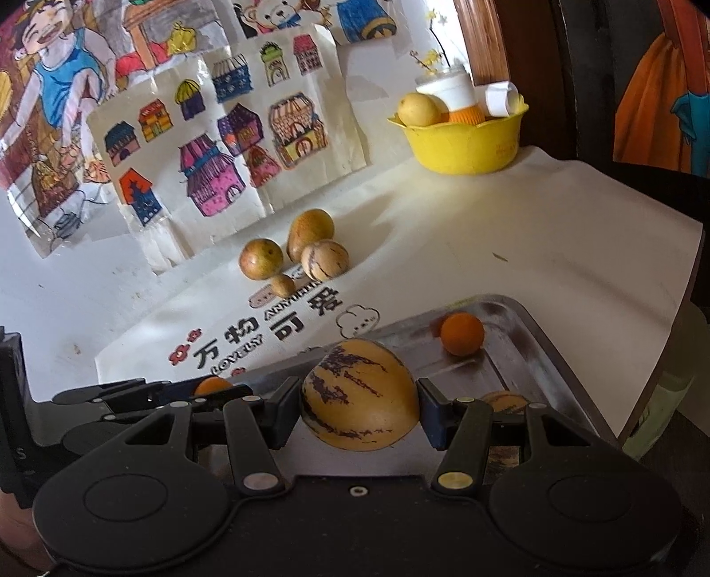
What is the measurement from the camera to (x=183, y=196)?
0.392 meters

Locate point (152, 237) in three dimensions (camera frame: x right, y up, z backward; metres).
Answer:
(-0.286, 0.095, -0.391)

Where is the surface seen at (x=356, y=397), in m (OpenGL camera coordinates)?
(-0.001, -0.033, -0.115)

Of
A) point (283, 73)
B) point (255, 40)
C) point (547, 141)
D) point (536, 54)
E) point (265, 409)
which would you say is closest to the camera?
point (265, 409)

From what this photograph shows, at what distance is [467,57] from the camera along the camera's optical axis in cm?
43.2

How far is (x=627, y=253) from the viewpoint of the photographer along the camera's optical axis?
26.5 cm

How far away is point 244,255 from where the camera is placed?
0.374 meters

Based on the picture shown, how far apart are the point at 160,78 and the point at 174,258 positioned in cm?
25.0

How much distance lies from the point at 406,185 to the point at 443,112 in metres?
0.132

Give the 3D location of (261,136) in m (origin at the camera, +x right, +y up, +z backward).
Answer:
(-0.136, 0.238, -0.407)

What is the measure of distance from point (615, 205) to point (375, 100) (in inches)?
15.71

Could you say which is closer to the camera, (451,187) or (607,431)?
(607,431)

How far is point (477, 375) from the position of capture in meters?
0.235

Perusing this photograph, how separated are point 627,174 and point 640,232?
1.565 feet

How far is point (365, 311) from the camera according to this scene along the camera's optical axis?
1.049 feet

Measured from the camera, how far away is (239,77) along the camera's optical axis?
0.348 metres

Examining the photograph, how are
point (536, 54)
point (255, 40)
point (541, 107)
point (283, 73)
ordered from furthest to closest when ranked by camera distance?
point (541, 107), point (536, 54), point (283, 73), point (255, 40)

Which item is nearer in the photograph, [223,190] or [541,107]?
[223,190]

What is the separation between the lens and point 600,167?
1.881 feet

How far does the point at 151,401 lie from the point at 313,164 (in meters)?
0.398

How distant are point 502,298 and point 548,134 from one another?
49.2cm

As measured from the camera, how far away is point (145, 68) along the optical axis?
27.3 centimetres
